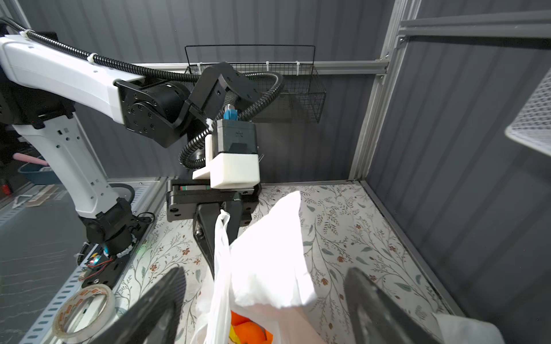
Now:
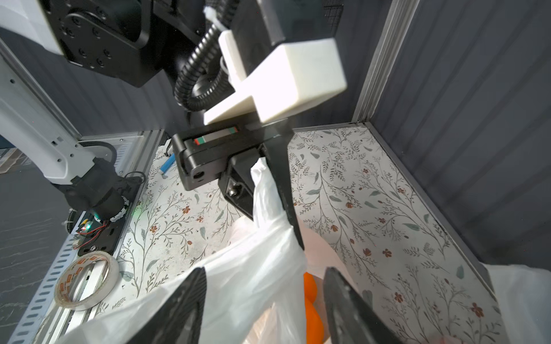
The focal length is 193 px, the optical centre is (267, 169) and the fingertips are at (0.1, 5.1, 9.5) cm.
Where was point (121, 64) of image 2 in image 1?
[159, 133]
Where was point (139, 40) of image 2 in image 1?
[175, 122]
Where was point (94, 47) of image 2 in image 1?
[145, 121]
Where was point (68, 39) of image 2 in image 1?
[130, 115]
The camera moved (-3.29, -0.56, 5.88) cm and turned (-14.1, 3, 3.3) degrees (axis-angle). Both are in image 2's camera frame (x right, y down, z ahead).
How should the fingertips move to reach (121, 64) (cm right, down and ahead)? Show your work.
In image 1: (159, 133)
Lens distortion: small, but non-square pixels can throw off triangulation
Depth by eye ≈ 15.9 cm
Right of the camera ≈ -12.0 cm
Down from the camera ≈ -8.1 cm
From the fingertips = (right, down, depth) − fingertips = (-12.0, -8.1, 15.9) − (0.1, 5.1, 9.5) = (-12.1, -13.2, 6.4) cm
Is that point where the fingertips would close? no
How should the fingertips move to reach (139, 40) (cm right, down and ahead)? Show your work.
In image 1: (175, 122)
Lens distortion: small, but non-square pixels can throw off triangulation
Depth by eye ≈ 15.1 cm
Right of the camera ≈ -10.0 cm
Down from the camera ≈ -9.4 cm
From the fingertips = (right, down, depth) − fingertips = (-10.0, -9.4, 15.1) − (0.1, 5.1, 9.5) = (-10.1, -14.5, 5.6) cm
Is that point where the fingertips would close? no
